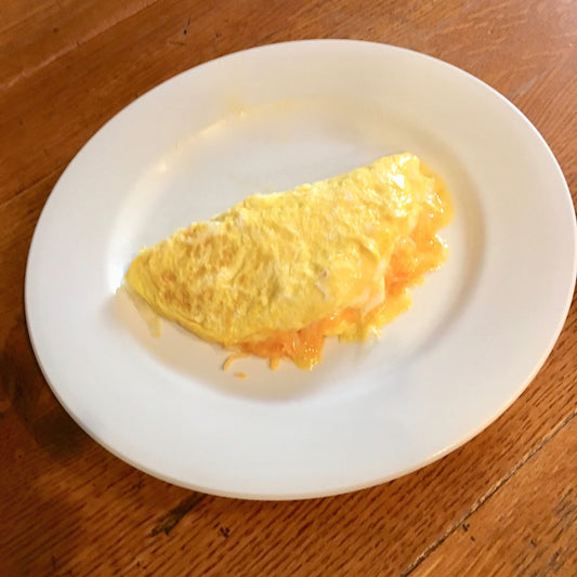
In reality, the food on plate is 8.3 cm wide.
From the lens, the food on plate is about 42.2 cm away.
